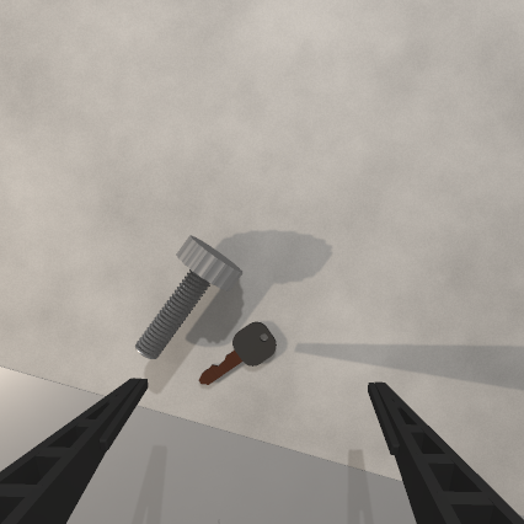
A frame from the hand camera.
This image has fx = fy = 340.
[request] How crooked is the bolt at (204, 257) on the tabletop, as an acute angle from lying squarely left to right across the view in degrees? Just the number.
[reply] 54
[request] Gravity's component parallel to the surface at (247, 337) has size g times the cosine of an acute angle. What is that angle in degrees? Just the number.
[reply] 89
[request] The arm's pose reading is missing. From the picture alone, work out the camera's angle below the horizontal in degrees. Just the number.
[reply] 86
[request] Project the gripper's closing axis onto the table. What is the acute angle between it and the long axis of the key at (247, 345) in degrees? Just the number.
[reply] 36
